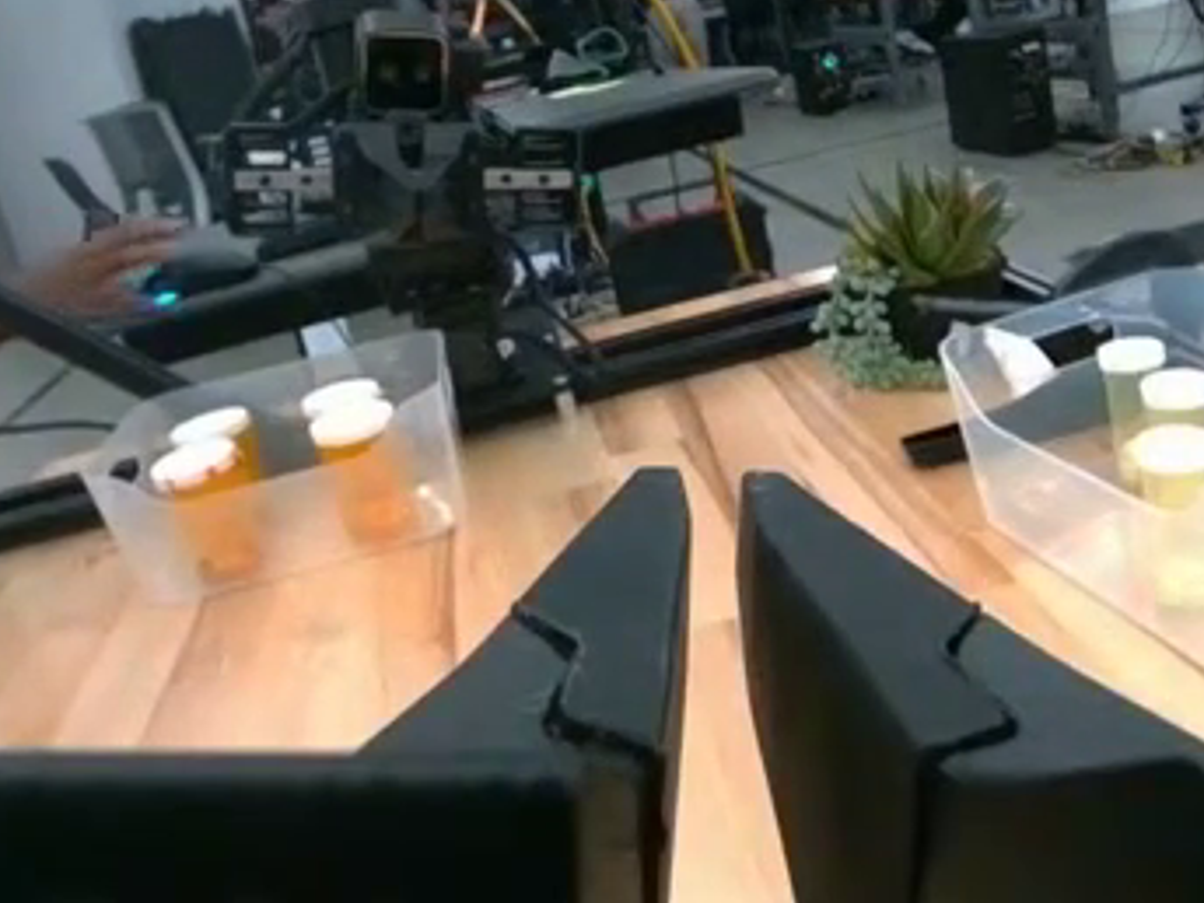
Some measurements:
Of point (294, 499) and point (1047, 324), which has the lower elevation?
It's point (294, 499).
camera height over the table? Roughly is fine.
The camera is at 26cm.
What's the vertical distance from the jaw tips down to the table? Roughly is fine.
The tips are 21cm up.
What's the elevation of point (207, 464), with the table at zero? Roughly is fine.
Its height is 7cm.
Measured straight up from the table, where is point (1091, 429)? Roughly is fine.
Its height is 0cm.
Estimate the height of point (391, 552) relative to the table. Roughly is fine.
Its height is 0cm.
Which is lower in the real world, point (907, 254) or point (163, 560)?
It's point (163, 560).
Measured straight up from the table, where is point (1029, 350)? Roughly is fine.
Its height is 6cm.
